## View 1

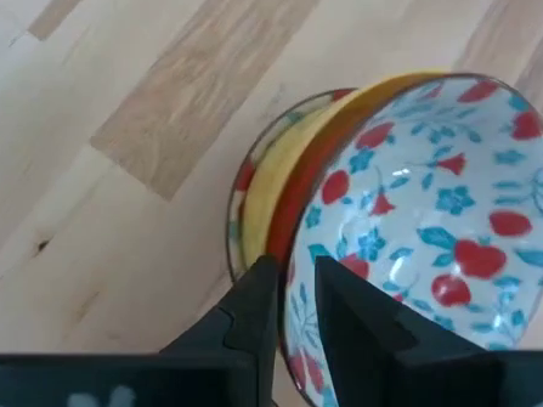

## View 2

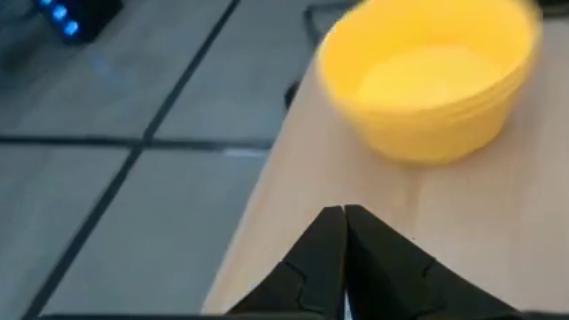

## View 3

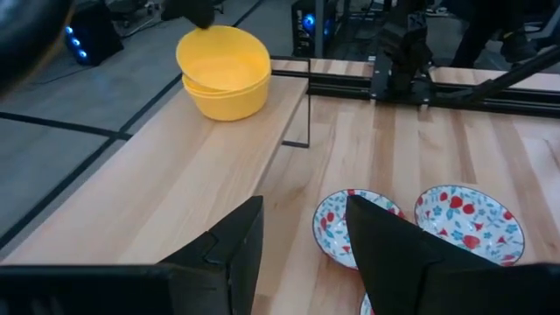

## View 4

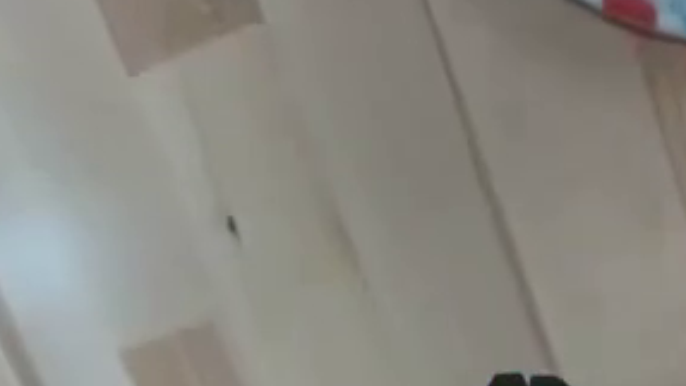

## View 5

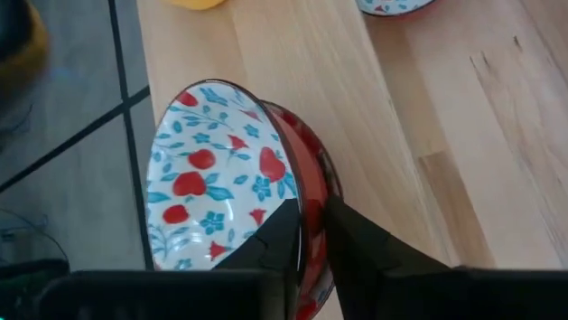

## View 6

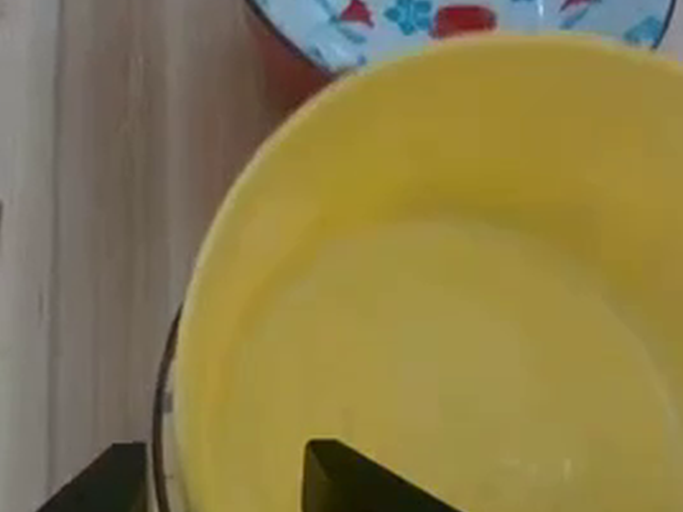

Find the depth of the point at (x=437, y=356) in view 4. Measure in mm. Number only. 217
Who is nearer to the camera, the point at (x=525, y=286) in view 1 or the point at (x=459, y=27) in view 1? point at (x=525, y=286) in view 1
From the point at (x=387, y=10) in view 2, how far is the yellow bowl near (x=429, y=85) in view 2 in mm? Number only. 57
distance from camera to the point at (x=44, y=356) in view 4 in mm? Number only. 267
